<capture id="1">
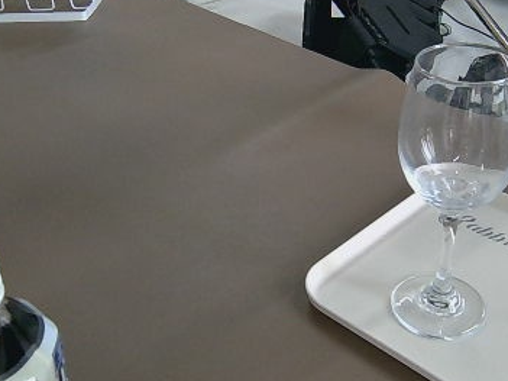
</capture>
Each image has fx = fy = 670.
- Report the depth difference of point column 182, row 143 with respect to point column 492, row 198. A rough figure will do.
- 31 cm
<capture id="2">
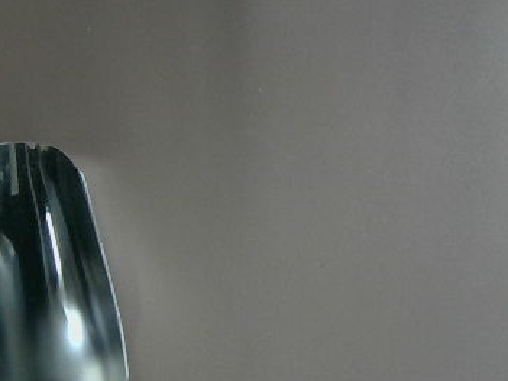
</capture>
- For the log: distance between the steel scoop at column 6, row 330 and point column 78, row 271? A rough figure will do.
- 4 cm
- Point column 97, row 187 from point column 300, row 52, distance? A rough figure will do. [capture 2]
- 11 cm
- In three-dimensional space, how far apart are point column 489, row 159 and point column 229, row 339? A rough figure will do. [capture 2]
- 15 cm
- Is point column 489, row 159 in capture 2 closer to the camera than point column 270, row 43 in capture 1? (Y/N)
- Y
